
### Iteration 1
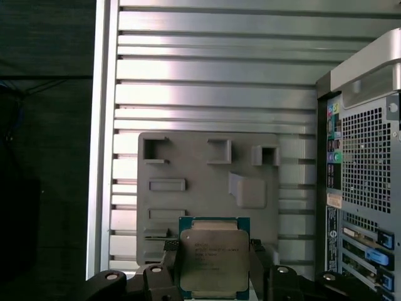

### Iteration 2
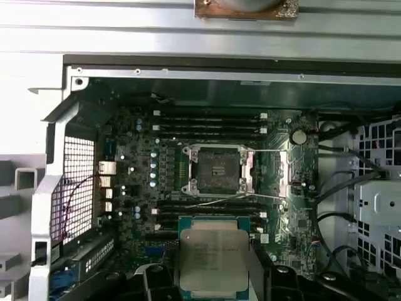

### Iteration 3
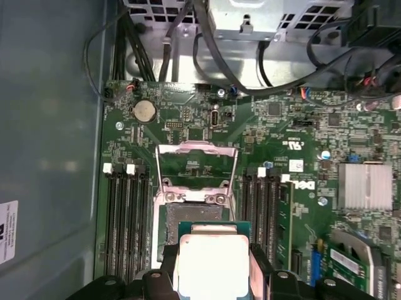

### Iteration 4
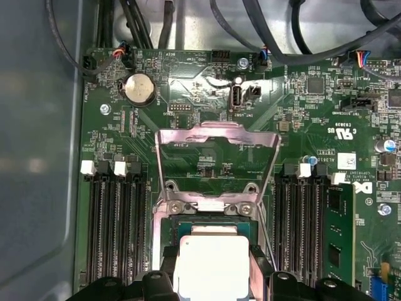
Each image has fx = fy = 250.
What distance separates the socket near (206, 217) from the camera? 6.4 inches
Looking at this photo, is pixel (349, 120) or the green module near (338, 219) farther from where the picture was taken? pixel (349, 120)
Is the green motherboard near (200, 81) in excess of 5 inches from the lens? yes
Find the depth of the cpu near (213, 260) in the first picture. 6.0 inches
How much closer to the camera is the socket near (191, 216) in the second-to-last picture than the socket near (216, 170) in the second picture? 4.9 inches
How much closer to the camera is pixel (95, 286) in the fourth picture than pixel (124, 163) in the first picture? 11.8 inches
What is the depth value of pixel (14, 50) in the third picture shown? 4.7 inches
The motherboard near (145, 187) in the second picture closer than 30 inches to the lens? yes
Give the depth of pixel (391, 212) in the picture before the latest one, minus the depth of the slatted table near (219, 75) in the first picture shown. -6.4 inches
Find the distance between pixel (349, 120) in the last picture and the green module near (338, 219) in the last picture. 2.8 inches
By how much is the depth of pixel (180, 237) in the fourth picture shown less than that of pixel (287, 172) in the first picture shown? 9.3 inches
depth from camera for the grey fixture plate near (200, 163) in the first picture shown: 15.2 inches
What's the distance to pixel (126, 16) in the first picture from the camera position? 15.7 inches
